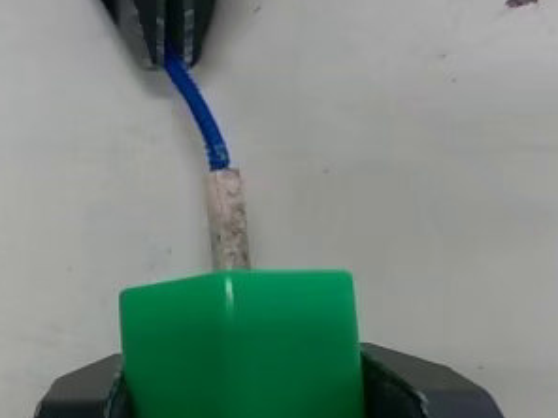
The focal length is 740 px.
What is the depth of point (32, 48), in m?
0.118
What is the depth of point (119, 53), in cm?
11.8
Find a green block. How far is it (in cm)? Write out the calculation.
Position in the image: (244, 383)
Edges: (135, 414), (362, 395)
Size in pixels = sqrt((362 - 135)**2 + (414 - 395)**2) = 228 px
Real size ~ 2.7 cm
Depth = focal length * real size / size in pixels = 740 * 2.7 / 228 = 8.8 cm
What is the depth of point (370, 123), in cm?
11.5
